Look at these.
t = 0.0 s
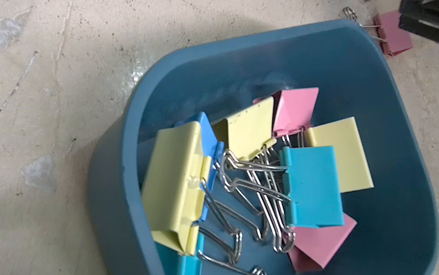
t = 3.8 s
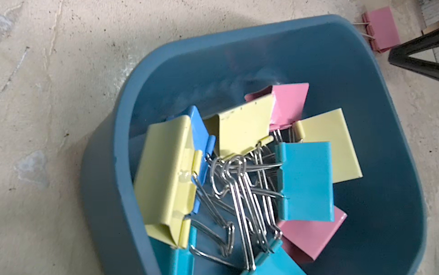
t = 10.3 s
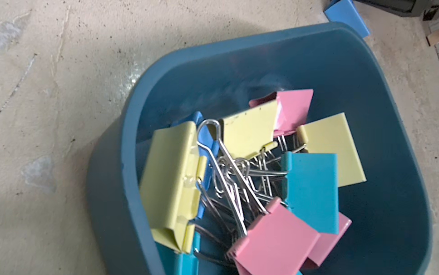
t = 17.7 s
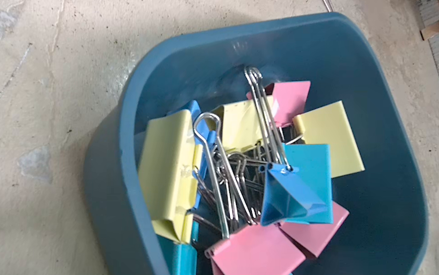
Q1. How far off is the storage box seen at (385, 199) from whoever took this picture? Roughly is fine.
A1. It's 25 cm away.

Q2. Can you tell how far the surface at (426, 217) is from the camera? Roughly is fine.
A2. I'd say 24 cm.

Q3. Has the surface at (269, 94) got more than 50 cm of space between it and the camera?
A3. No.

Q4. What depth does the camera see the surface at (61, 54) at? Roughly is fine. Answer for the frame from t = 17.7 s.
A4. 15 cm, roughly.

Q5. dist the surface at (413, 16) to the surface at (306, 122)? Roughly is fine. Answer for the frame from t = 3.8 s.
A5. They're about 48 cm apart.

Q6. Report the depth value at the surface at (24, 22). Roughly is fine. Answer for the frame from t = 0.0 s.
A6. 14 cm.

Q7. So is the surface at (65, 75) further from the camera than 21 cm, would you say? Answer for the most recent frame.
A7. No.

